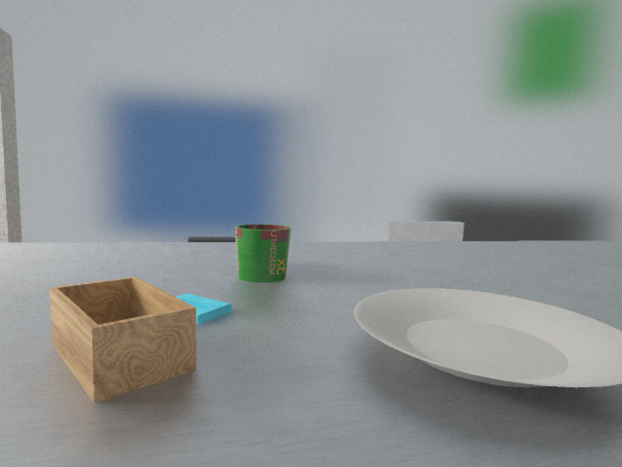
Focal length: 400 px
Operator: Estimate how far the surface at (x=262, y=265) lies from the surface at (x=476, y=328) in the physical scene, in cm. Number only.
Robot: 26
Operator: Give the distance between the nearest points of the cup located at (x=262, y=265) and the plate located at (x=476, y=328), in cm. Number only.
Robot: 16
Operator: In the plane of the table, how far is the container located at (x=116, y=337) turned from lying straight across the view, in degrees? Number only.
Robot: 46
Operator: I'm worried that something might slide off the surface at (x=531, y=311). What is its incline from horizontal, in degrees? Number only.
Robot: 26
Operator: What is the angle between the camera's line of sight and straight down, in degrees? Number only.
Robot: 83
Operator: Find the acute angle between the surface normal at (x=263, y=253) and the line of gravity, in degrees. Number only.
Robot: 86
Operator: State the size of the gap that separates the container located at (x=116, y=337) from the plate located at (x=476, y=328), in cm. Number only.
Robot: 12
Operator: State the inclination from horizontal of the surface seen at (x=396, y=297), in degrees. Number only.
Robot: 26
